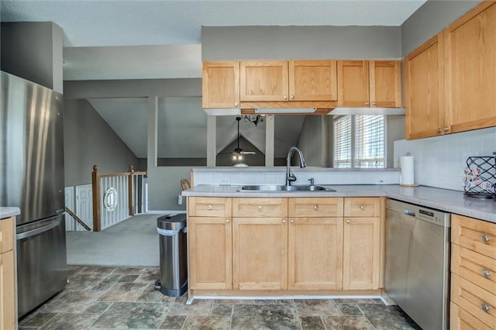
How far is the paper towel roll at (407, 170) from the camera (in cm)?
241.0
